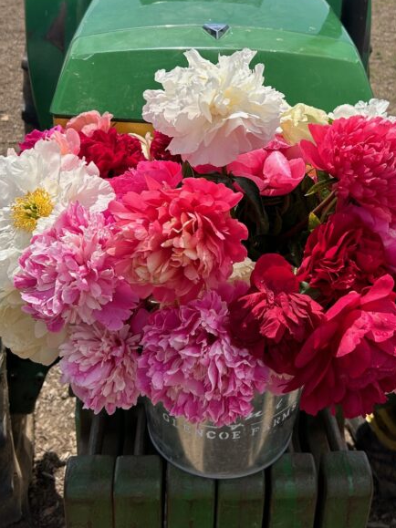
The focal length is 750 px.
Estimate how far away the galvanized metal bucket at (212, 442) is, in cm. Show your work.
Endpoints: (146, 425), (298, 413)
True size ≈ 28.9 cm
Apparent size = sqrt((298 - 146)^2 + (425 - 413)^2) = 152 px
Depth = focal length * true size / apparent size = 750 * 28.9 / 152 = 142.6 cm
